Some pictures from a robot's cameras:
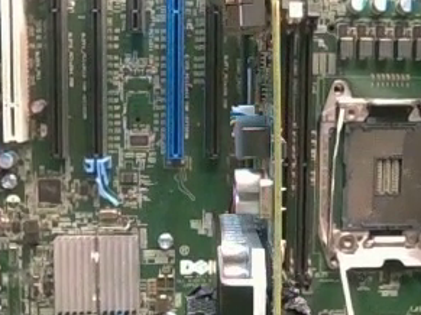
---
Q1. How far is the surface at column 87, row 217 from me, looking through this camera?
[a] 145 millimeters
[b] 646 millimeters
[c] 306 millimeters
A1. c

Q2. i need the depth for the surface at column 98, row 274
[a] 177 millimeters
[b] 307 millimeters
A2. b

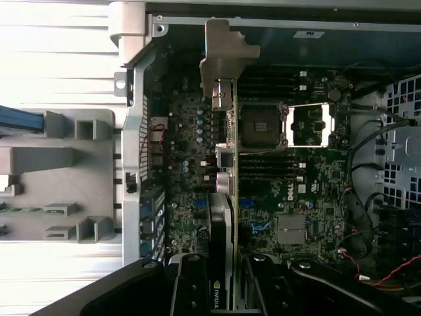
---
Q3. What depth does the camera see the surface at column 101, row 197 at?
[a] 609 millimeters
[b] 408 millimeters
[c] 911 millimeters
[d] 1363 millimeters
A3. b

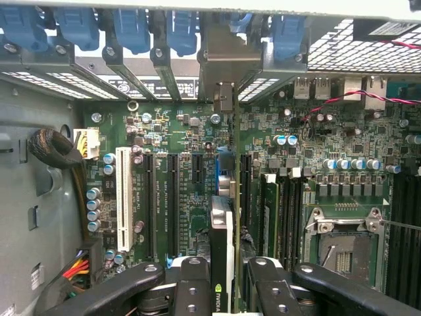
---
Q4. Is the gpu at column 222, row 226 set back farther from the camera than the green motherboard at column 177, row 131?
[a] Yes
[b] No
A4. b

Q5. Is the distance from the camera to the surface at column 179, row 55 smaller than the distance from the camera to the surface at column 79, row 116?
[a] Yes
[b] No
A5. a

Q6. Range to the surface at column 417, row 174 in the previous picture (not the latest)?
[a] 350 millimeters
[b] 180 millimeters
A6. a

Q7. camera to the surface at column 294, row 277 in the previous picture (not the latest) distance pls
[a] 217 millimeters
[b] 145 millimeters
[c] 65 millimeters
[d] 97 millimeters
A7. d

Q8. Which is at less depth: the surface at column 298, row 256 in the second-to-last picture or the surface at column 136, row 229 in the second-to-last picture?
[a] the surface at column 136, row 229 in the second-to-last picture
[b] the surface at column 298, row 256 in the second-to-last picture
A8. a

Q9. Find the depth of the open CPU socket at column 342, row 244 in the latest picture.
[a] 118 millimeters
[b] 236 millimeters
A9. b

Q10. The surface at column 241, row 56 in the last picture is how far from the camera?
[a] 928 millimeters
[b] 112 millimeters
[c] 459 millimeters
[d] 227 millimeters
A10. b

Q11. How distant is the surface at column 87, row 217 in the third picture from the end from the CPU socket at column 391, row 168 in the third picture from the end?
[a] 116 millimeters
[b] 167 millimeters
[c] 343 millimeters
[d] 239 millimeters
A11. b

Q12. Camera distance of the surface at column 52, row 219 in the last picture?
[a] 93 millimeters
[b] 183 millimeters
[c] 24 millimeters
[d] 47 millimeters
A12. b

